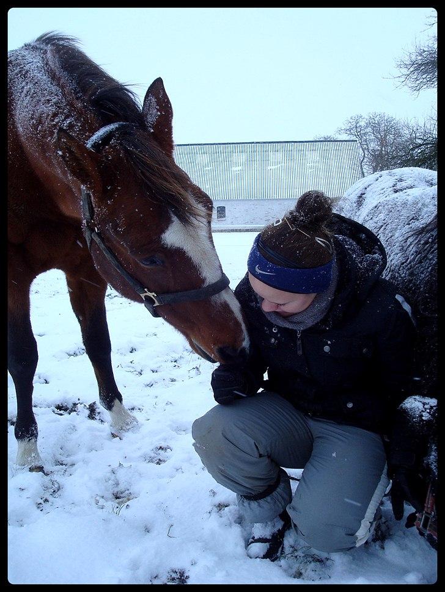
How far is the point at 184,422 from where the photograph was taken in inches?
106

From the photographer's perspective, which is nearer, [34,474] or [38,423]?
[34,474]

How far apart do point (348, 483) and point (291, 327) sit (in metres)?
0.65

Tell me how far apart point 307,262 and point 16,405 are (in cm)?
253

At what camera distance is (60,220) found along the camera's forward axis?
7.42 ft

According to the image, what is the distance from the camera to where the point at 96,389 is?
3156mm

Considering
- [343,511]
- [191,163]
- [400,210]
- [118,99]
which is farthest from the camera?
[191,163]

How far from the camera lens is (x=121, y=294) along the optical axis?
6.40 feet

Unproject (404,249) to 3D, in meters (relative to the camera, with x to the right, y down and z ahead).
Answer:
(0.91, -0.23, 1.92)

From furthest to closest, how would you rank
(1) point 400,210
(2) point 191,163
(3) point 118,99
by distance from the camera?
(2) point 191,163 → (1) point 400,210 → (3) point 118,99

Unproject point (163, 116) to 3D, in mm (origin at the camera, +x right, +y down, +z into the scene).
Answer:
(-298, -909, 1952)

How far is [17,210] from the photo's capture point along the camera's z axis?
218 cm

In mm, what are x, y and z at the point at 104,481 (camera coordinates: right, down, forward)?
(-665, 1043, 2174)

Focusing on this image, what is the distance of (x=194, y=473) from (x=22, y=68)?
2512mm

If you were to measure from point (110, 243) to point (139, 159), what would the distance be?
411 mm

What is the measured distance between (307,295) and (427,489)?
85 centimetres

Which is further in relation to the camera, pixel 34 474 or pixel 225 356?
pixel 34 474

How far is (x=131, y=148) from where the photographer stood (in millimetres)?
1674

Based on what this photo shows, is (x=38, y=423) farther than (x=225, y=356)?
Yes

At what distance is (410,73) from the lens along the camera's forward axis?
8391 mm

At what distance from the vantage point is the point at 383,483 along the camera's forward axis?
158 centimetres

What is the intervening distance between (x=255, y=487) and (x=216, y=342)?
26.2 inches

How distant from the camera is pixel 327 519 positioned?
149 cm
